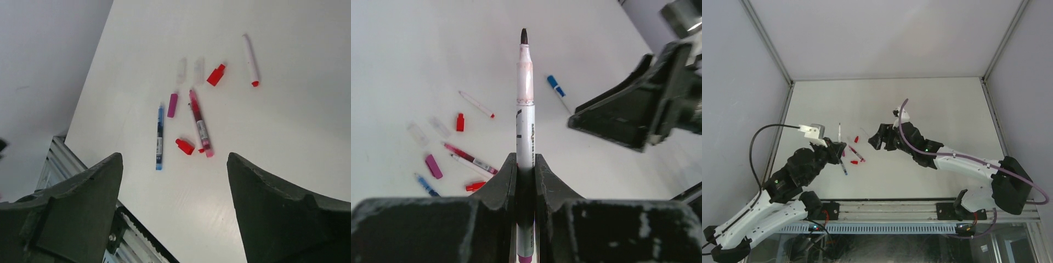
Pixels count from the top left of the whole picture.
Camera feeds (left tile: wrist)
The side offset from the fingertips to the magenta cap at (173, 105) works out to 0.004 metres left.
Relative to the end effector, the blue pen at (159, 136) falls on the left.
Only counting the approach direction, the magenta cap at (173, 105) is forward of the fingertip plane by 0.190 metres.
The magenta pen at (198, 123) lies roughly 0.191 metres from the fingertips.
